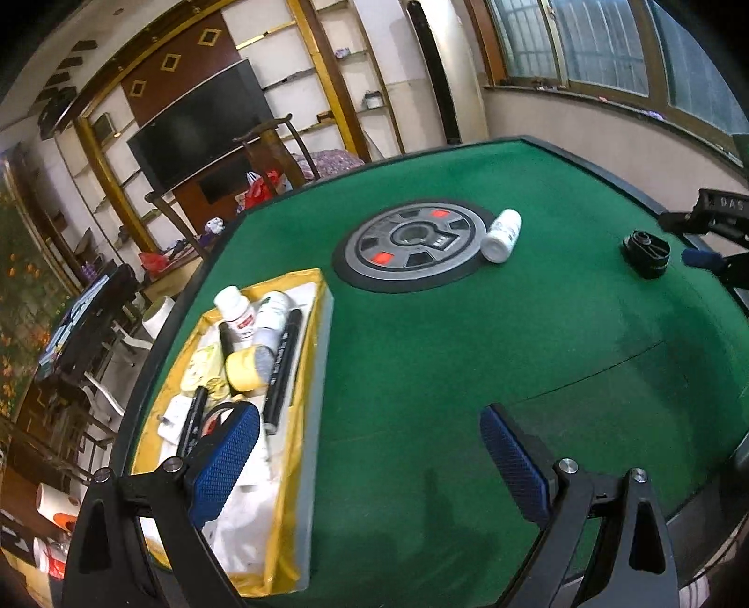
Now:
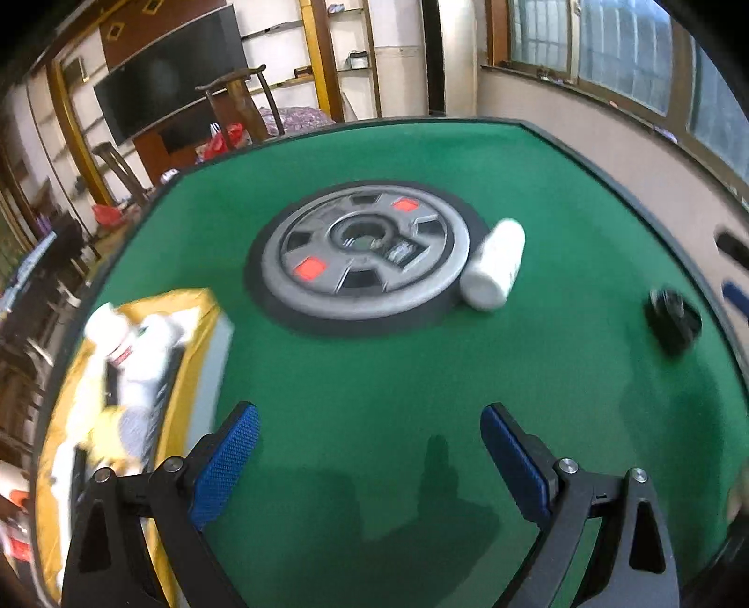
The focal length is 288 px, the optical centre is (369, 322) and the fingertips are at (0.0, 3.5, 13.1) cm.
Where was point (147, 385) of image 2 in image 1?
[273, 332]
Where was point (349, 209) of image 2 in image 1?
[401, 221]
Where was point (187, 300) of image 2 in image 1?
[300, 278]
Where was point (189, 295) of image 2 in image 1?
[301, 274]
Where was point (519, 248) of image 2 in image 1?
[515, 222]
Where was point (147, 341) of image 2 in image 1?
[269, 307]
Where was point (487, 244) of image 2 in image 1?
[494, 224]
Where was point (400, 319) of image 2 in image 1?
[446, 275]
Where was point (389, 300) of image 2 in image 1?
[438, 266]
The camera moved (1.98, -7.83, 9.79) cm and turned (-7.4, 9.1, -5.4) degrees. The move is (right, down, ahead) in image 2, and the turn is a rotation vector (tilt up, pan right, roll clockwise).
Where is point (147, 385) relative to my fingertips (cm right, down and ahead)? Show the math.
Match in image 1: (273, 332)
Lens distortion: too large to triangulate
Depth: about 15.6 cm
Right of the camera: about -15.8 cm
Down from the camera: about 4.4 cm
From the fingertips = (right, down, depth) - fingertips = (-15.8, 4.4, 15.6) - (0.0, 3.5, 13.1) = (-15.8, 0.9, 2.5) cm
Between the fingers? no
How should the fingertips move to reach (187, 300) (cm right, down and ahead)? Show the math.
Match in image 1: (300, 278)
Lens distortion: noticeable, but triangulation still works here
Without the rotation = (300, 278) rotated by (7.4, -9.1, 5.4) degrees = (253, 226)
Disparity in y = 226 - 300 = -74 px
Pixels from centre = 226 - 322 = -96 px
Depth = (focal length * move down - pixels from centre * move ahead) / disparity = (288 * (-7.83) - (-96) * 9.79) / (-74) = (-2255.04 - (-939.84)) / (-74) = -1315.2 / (-74) = 17.8 cm
Right of the camera: about -13.1 cm
Down from the camera: about -1.6 cm
From the fingertips = (right, down, depth) - fingertips = (-13.1, -1.6, 17.8) - (0.0, 3.5, 13.1) = (-13.1, -5.1, 4.7) cm
Between the fingers? no
